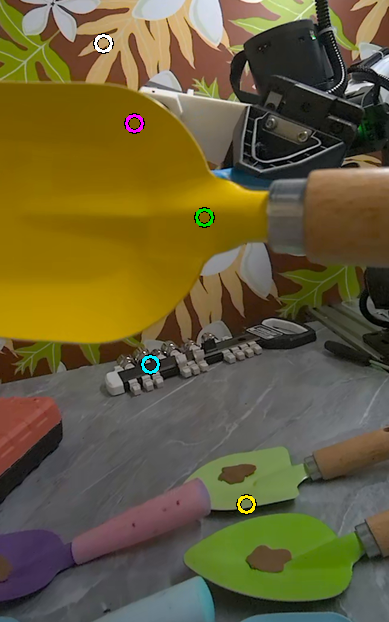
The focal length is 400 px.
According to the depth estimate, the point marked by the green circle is 10 centimeters from the camera.
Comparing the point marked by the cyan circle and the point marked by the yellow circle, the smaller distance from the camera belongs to the point marked by the yellow circle.
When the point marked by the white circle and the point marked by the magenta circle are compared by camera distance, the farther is the point marked by the white circle.
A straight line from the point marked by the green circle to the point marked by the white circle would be 78 centimeters long.
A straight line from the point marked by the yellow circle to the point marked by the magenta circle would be 34 centimeters long.
